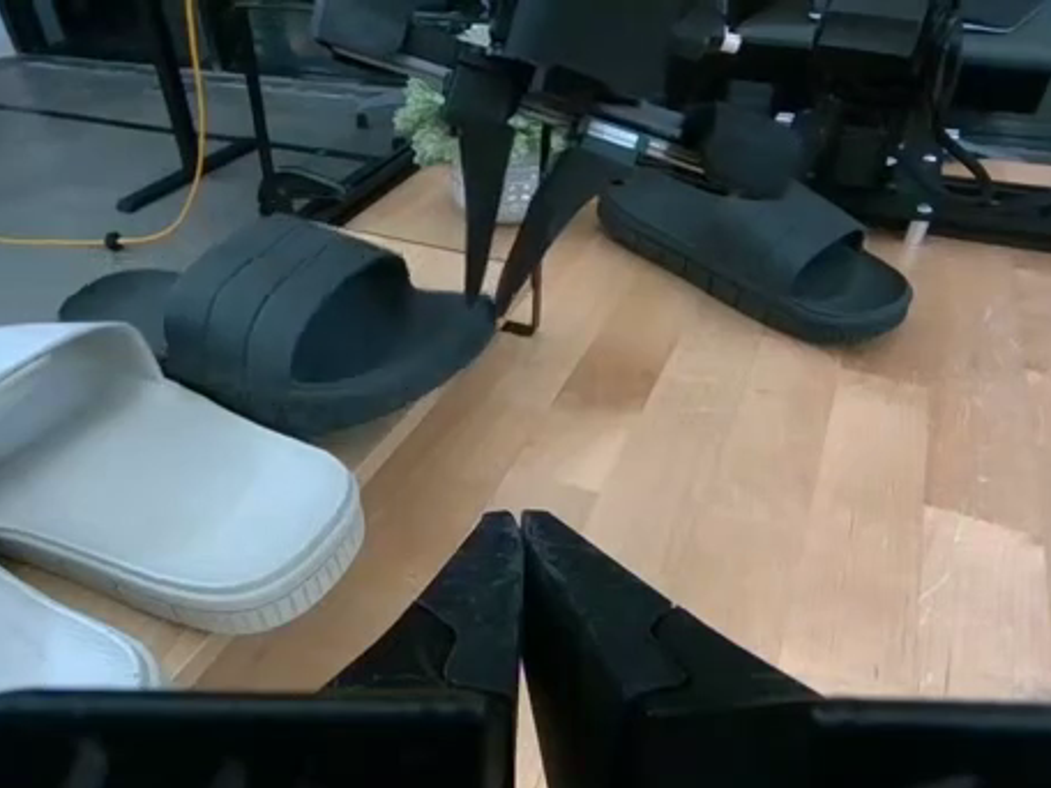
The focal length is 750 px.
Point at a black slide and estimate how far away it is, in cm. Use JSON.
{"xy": [768, 252], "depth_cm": 46.9}
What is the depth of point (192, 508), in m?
0.276
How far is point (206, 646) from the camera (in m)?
0.253
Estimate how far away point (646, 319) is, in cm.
49.4
